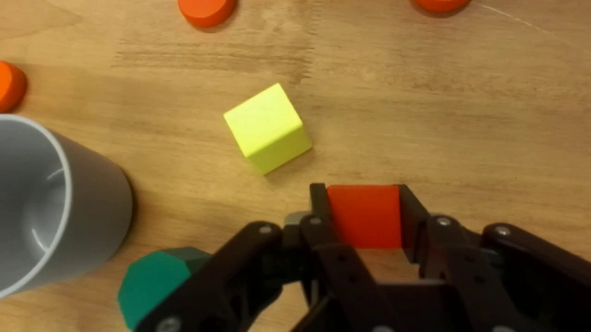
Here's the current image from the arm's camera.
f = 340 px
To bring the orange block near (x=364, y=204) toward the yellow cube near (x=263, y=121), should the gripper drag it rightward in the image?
No
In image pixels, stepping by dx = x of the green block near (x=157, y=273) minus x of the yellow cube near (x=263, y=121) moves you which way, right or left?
Left
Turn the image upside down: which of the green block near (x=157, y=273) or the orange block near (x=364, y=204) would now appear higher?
The green block
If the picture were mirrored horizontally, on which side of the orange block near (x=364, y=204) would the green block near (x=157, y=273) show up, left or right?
Right
